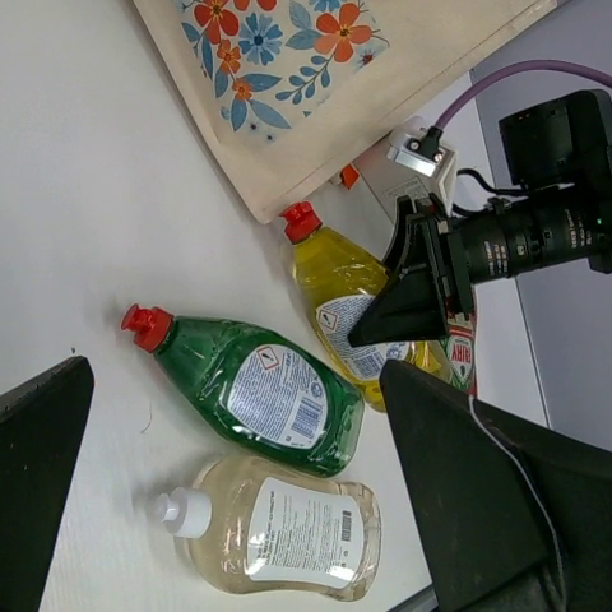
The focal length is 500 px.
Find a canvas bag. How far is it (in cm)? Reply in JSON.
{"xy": [291, 86], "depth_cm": 37.9}
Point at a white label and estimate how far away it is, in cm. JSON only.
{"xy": [305, 534], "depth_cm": 35.3}
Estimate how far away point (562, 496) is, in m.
0.065
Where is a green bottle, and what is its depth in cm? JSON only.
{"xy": [260, 389], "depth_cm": 36.0}
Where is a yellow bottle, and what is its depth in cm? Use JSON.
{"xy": [339, 279], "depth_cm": 41.6}
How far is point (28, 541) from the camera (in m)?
0.108
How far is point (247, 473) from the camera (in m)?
0.340
